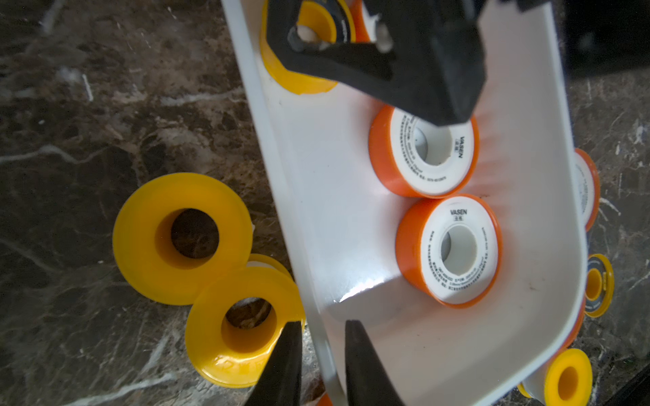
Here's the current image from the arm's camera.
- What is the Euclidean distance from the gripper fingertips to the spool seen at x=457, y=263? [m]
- ~0.118 m
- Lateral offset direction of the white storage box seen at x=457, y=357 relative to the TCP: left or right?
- right
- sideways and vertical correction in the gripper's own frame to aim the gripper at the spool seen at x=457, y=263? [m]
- 0.096 m right and 0.022 m down
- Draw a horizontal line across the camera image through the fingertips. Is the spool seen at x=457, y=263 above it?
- yes
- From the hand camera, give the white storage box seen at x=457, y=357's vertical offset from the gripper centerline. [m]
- 0.044 m down
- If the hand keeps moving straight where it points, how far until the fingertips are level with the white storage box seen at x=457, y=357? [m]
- ~0.016 m
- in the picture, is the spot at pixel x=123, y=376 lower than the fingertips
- yes
